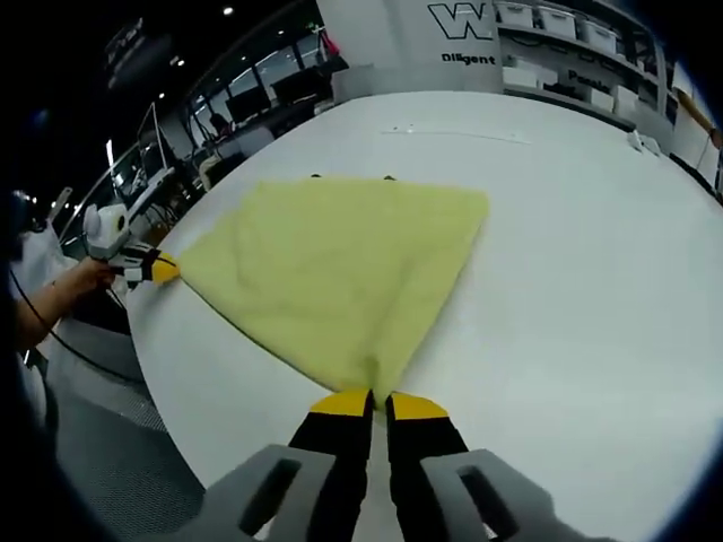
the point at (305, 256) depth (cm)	20.6
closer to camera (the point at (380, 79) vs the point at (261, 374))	point at (261, 374)
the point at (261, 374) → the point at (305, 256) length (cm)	10.8
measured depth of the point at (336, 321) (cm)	15.7
